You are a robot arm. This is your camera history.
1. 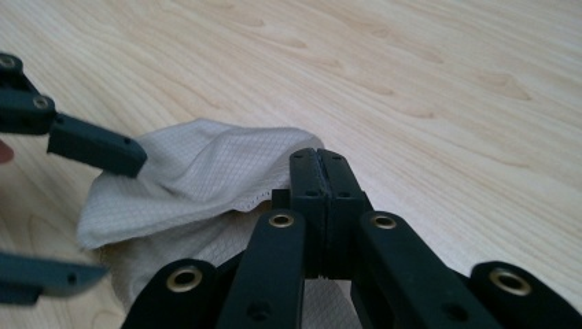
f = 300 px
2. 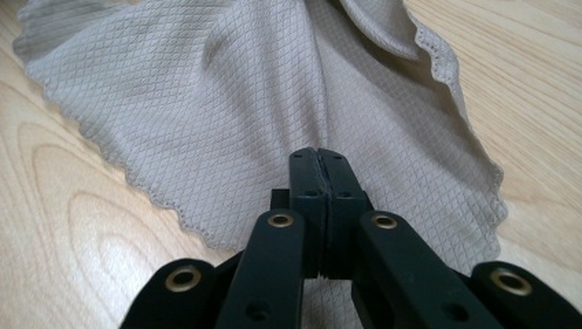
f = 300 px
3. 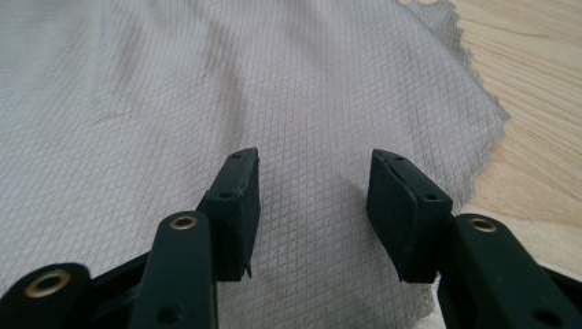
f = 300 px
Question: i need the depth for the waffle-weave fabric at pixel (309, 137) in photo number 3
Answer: Roughly 5.0 inches.

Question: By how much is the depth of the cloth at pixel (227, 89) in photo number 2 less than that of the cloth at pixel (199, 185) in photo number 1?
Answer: 1.6 inches.

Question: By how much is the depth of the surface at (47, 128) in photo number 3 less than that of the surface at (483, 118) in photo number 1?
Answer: 3.1 inches.

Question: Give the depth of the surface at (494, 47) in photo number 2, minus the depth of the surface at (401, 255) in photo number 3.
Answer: 2.8 inches.

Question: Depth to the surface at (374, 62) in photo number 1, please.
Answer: Roughly 9.4 inches.

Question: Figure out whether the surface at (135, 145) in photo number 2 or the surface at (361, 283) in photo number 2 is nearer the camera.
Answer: The surface at (361, 283) in photo number 2.

